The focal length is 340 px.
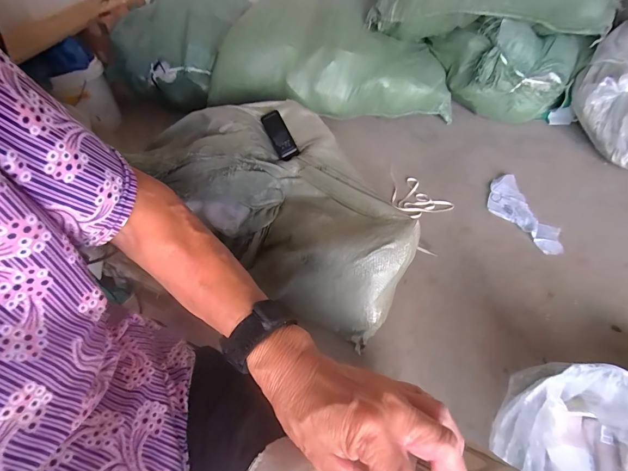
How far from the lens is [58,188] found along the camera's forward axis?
8.11 inches

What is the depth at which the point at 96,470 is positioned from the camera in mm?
195

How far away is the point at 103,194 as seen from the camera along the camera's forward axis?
230mm

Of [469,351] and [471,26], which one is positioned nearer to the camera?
[469,351]

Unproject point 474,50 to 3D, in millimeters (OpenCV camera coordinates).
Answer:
(547, -630, 1147)

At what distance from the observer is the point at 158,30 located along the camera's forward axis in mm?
1554

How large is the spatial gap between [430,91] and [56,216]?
4.166 ft

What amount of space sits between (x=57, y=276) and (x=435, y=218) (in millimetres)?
920

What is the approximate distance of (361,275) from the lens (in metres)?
0.650

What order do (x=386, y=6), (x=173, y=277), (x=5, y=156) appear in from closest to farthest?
(x=5, y=156) → (x=173, y=277) → (x=386, y=6)

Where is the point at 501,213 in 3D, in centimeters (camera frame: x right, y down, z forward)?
(53.8, -6.3, 96.7)

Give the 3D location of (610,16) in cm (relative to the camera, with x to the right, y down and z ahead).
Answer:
(90.0, -66.6, 102.2)

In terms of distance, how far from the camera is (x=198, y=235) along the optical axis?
27.0 centimetres

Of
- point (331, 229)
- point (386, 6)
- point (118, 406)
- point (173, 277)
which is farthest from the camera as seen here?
point (386, 6)

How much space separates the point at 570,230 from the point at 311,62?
3.198 ft

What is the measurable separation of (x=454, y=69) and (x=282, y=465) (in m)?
1.372

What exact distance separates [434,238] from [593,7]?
855mm

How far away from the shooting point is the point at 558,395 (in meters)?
0.488

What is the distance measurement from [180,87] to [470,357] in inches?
54.25

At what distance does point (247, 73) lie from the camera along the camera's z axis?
129.7cm

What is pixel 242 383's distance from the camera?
0.988 feet

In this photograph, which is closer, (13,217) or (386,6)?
(13,217)

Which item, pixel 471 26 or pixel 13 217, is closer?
pixel 13 217
